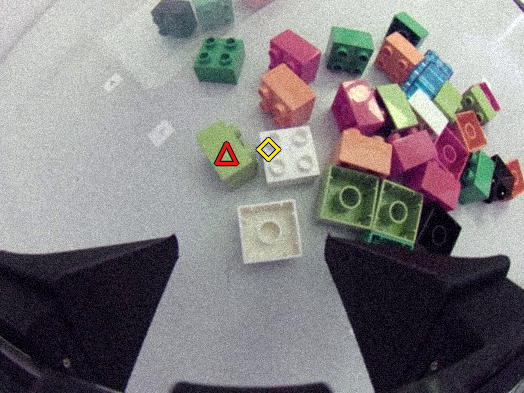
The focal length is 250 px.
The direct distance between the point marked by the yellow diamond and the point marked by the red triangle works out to 2.6 cm.
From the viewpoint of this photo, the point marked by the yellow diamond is 14.2 cm away.
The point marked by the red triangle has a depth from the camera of 13.0 cm.
